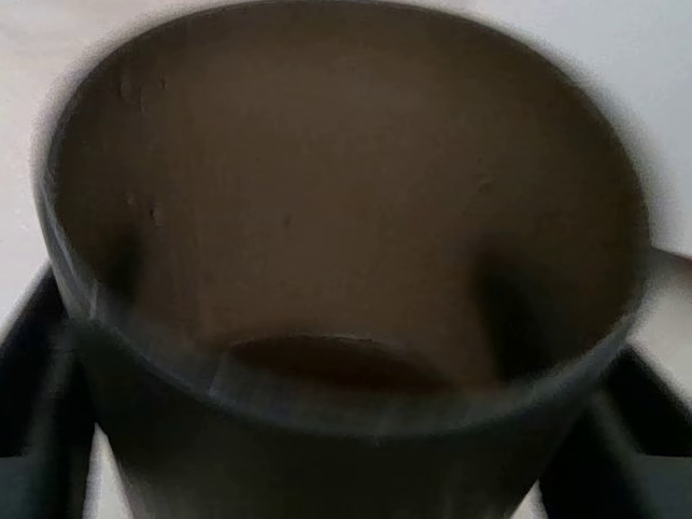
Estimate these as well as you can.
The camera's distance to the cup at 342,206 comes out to 0.151 meters.
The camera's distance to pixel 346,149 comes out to 0.145 meters.
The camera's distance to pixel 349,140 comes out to 0.144 meters.
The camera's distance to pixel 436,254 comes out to 0.149 meters.
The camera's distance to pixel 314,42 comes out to 0.134 meters.
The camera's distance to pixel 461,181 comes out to 0.140 meters.
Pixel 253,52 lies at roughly 0.131 meters from the camera.
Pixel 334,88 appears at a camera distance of 0.139 meters.
